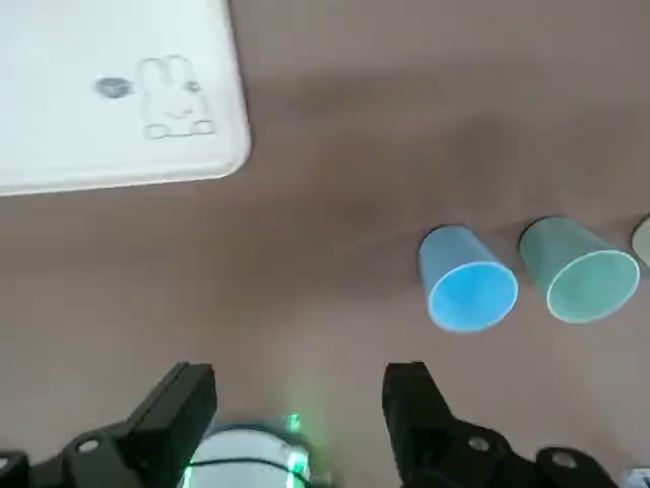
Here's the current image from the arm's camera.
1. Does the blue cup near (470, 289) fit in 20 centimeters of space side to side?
Yes.
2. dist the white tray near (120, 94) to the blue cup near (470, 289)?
35.4 centimeters.
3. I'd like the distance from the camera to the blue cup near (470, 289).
37.9 centimeters.
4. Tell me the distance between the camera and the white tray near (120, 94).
31.7 centimeters.
